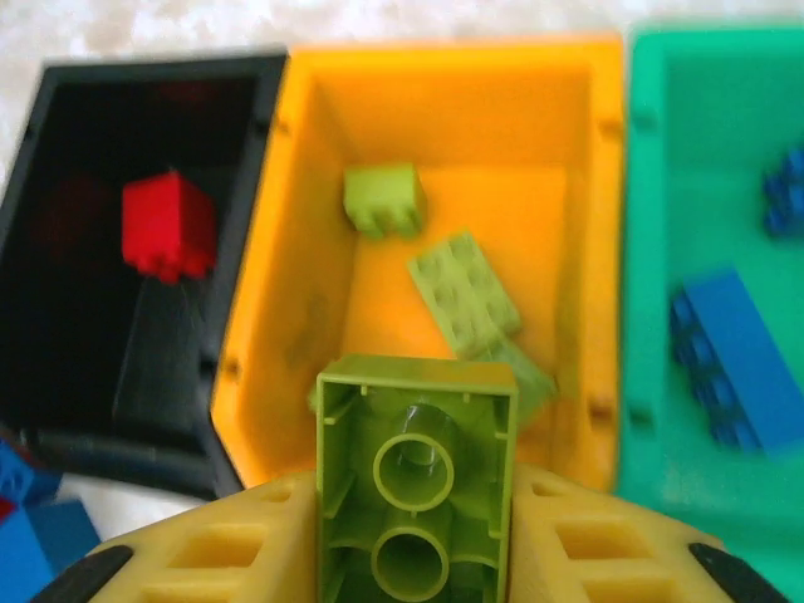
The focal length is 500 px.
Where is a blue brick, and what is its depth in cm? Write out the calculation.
Location: (751, 377)
Edge pixels: (699, 283), (773, 449)
Apparent size = sqrt((773 - 699)**2 + (449 - 283)**2) = 182 px
Real size ~ 5.9 cm
Depth = focal length * real size / apparent size = 500 * 5.9 / 182 = 16.2 cm
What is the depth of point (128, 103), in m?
0.22
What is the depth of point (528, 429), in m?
0.21
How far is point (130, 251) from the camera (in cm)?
23.8
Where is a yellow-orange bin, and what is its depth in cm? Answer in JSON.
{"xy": [509, 128], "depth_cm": 19.9}
